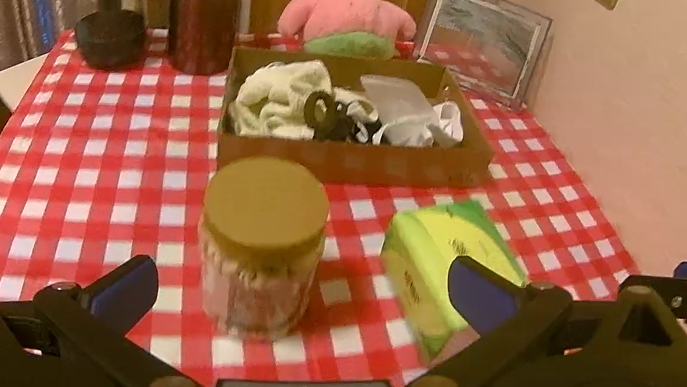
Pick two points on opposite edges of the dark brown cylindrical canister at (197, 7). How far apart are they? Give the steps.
Physical span ≈ 10.6 cm
Opposite edges: (169, 6), (238, 10)
Apparent span = √((238 − 169)² + (10 − 6)²) = 69 px
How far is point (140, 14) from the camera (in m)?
0.663
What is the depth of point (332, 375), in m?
0.354
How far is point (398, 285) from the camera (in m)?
0.411
